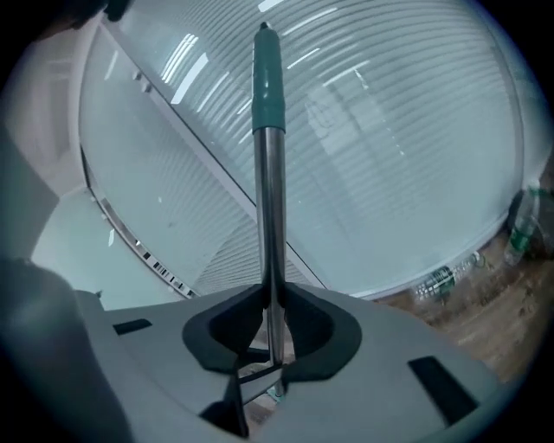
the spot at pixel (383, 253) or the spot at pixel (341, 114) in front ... the spot at pixel (341, 114)
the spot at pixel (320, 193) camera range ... 0.30 m
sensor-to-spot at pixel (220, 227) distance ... 0.43 m
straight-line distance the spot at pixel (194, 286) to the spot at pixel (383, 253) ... 1.24 m
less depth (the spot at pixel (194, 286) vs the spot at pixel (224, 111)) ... the spot at pixel (224, 111)
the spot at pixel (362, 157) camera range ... 0.24 m
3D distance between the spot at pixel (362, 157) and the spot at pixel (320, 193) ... 0.12 m
